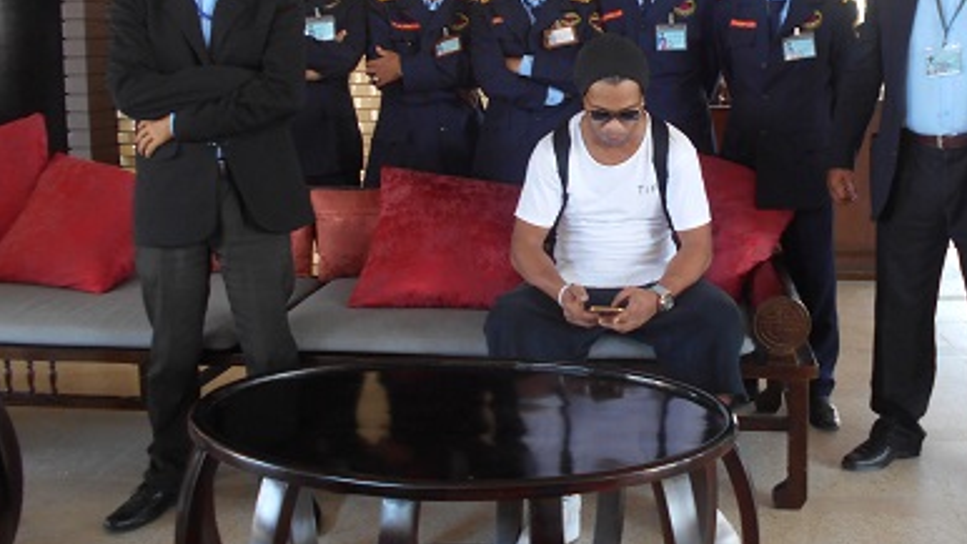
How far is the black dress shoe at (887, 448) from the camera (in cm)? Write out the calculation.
Edge pixels: (843, 457), (922, 444)
True size parallel to the image plane ≈ 23.7 cm
Size in the image = √((922 - 843)² + (457 - 444)²) = 80 px
Focal length ≈ 980 px
Distance = focal length · true size / size in the image = 980 · 23.7 / 80 = 290.3 cm
